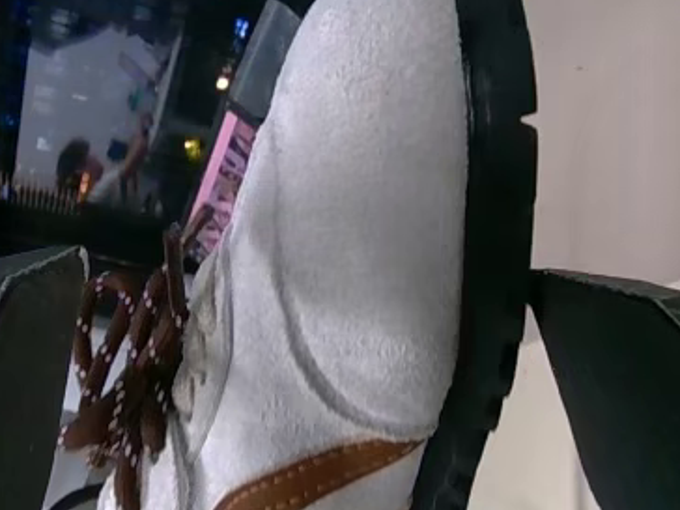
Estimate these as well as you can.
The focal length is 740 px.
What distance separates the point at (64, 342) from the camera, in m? 0.10
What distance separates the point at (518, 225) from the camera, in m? 0.10
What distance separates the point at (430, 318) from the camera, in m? 0.10
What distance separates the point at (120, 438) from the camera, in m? 0.12
